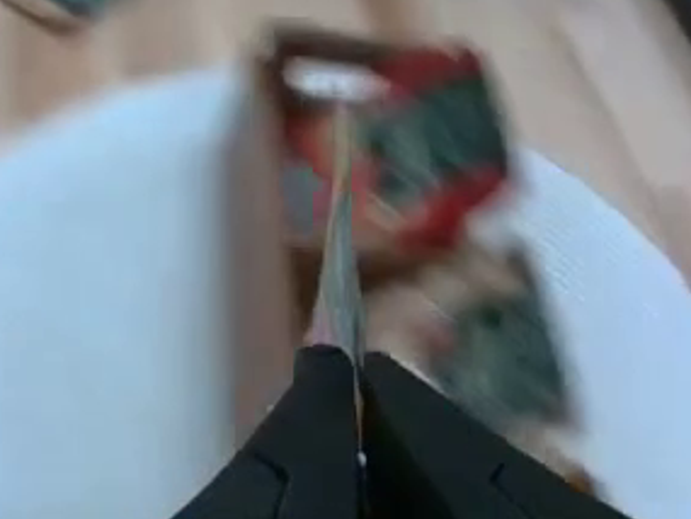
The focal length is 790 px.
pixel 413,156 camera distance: 27.3 cm
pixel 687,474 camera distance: 31.7 cm
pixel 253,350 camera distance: 27.4 cm
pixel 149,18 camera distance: 34.7 cm
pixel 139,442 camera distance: 24.3 cm
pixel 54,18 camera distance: 32.4 cm
